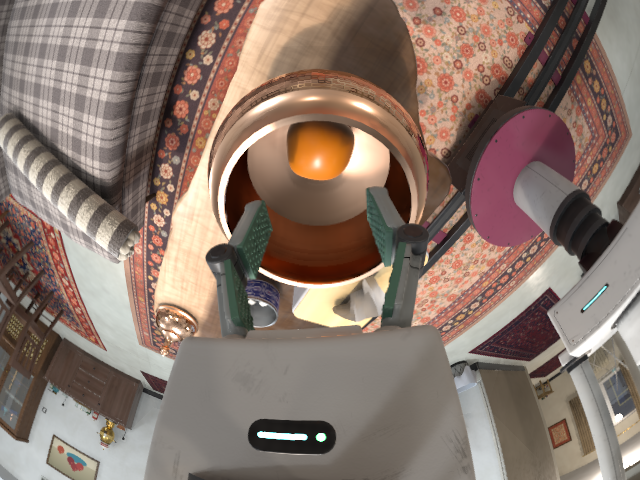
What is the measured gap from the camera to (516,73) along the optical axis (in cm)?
51.5

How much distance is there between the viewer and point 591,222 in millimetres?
304

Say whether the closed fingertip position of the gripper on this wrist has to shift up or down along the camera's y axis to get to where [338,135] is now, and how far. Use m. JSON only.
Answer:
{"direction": "up", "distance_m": 0.073}

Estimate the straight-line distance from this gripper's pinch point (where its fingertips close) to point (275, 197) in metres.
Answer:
0.122

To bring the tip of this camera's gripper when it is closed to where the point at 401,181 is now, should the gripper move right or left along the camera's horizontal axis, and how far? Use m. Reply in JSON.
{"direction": "right", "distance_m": 0.081}

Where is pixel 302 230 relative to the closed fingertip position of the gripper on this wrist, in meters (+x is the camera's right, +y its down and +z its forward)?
(-0.017, 0.005, 0.118)

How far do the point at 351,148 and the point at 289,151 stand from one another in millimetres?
56

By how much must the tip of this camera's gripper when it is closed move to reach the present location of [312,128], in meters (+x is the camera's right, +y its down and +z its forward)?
(-0.004, -0.078, 0.034)

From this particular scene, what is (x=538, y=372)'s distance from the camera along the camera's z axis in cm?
281.0

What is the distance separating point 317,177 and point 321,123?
4.8 cm

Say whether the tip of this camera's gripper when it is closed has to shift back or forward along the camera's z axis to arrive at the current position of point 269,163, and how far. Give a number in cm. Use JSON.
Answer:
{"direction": "forward", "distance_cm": 8.9}

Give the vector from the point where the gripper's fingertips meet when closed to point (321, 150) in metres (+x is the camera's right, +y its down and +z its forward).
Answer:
(0.003, -0.058, 0.036)

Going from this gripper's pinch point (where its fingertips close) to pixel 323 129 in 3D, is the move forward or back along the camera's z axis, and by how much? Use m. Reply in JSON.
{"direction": "forward", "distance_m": 0.034}

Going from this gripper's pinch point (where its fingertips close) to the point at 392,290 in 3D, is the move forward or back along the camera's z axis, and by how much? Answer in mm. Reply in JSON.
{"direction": "back", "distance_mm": 71}

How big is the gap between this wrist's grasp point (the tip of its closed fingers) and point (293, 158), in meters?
0.076

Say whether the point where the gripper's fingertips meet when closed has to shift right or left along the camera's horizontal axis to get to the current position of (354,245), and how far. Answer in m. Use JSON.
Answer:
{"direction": "right", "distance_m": 0.038}

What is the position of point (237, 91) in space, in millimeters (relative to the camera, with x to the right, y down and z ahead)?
(-116, -210, 293)

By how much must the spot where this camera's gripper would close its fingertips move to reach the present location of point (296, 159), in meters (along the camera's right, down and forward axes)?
(-0.018, -0.054, 0.046)

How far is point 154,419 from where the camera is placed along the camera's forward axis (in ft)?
8.242

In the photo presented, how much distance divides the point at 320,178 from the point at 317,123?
0.049 m
